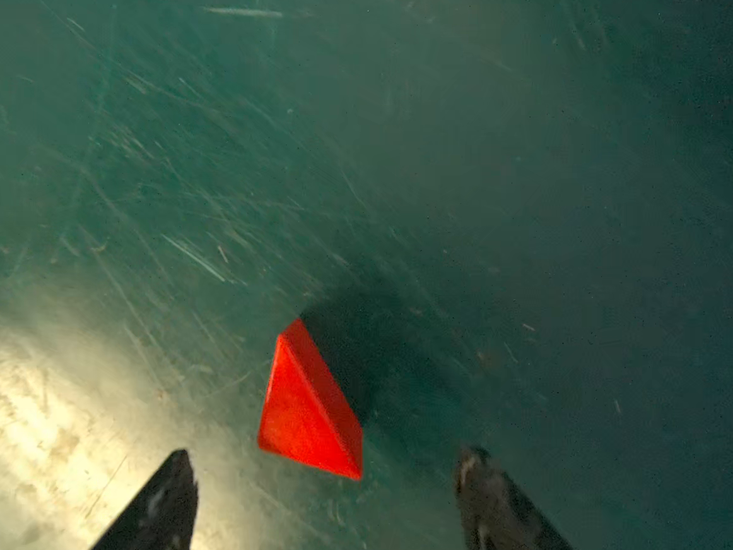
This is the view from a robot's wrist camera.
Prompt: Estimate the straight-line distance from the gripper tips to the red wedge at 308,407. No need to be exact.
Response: Distance is 2cm.

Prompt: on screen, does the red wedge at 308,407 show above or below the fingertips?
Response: In the image, the red wedge at 308,407 is above the fingertips.

